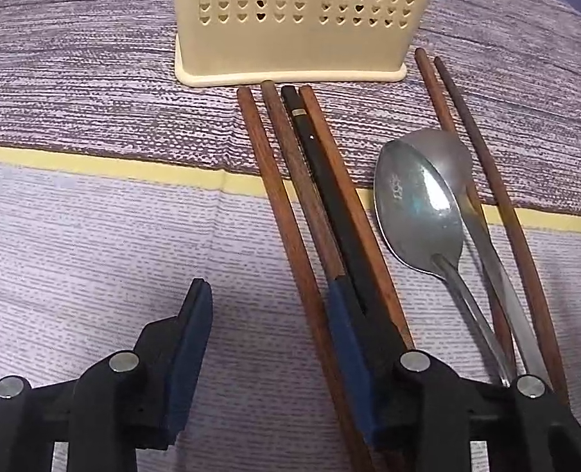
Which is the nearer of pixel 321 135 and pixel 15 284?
pixel 15 284

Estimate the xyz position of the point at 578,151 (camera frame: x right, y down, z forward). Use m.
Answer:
(0.188, -0.048, 0.201)

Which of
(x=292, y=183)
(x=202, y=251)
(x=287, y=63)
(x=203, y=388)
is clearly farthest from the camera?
(x=287, y=63)

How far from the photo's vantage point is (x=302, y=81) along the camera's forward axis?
19.8 centimetres

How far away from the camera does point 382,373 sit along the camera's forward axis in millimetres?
79

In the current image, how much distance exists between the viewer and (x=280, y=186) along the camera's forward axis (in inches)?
6.12

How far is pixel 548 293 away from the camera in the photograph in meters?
0.15

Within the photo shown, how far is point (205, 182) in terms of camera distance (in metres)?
0.16

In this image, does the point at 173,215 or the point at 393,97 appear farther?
the point at 393,97

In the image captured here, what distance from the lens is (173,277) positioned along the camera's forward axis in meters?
0.13

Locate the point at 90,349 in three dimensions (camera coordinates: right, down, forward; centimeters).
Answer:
(-6.5, 3.9, 11.5)

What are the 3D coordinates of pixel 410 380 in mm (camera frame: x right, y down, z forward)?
(25, 30, 75)

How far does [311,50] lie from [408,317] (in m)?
0.14

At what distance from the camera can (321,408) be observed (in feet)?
0.38

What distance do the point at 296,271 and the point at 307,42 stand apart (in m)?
0.12

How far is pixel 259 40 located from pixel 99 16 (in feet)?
0.46

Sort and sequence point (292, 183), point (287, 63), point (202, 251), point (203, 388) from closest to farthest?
1. point (203, 388)
2. point (202, 251)
3. point (292, 183)
4. point (287, 63)

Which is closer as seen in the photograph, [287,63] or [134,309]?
[134,309]

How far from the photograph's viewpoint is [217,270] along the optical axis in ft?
0.45

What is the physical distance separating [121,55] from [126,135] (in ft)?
0.23

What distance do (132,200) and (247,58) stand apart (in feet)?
0.30

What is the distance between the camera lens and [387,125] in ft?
0.62

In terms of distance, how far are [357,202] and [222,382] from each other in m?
0.08
